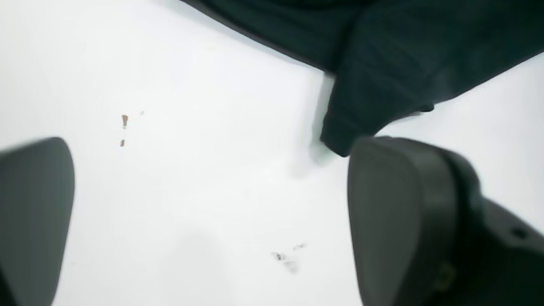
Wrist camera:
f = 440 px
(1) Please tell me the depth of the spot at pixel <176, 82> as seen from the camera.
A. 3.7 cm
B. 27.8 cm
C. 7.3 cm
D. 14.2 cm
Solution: B
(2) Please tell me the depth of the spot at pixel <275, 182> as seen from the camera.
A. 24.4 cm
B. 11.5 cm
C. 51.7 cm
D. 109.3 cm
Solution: A
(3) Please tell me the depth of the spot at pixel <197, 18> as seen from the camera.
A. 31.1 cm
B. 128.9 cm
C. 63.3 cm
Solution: A
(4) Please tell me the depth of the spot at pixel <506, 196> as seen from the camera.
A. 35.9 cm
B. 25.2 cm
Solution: B
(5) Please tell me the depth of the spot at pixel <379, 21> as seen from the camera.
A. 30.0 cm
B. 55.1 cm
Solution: A
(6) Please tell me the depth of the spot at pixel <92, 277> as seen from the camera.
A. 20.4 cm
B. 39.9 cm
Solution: A
